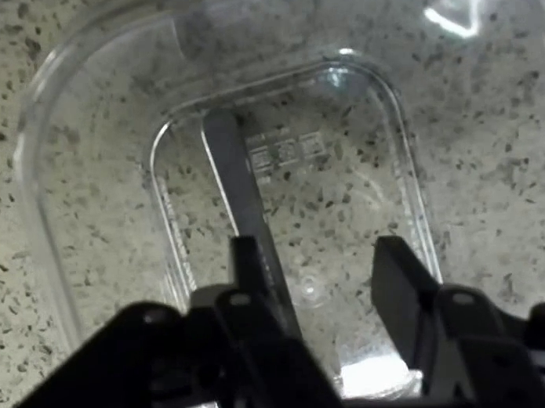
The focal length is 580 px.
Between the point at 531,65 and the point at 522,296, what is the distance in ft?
0.28

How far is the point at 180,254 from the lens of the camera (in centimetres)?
21.4

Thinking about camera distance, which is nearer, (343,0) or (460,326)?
(460,326)

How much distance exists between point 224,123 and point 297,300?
0.236 ft

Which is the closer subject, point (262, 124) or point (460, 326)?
point (460, 326)

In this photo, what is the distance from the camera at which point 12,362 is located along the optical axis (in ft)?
0.70

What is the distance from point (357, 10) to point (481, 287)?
11.2cm

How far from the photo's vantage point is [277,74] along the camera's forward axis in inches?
8.24

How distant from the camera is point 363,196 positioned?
216 mm

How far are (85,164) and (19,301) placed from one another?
59 mm

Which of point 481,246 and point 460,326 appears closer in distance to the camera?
point 460,326

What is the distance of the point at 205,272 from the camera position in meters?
0.21

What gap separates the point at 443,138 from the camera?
21.6cm

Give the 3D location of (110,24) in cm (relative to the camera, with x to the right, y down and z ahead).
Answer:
(-5.8, -6.4, 20.3)

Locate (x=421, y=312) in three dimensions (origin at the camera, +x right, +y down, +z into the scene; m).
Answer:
(0.035, 0.026, 0.140)

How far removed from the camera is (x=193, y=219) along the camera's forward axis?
21.3 cm

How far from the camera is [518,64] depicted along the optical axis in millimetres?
214

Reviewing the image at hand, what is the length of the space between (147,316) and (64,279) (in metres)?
0.11

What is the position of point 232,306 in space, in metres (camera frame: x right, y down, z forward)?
(-0.009, 0.022, 0.124)

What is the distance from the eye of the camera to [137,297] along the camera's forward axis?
0.21 m

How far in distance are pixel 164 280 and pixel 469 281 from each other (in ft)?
0.38
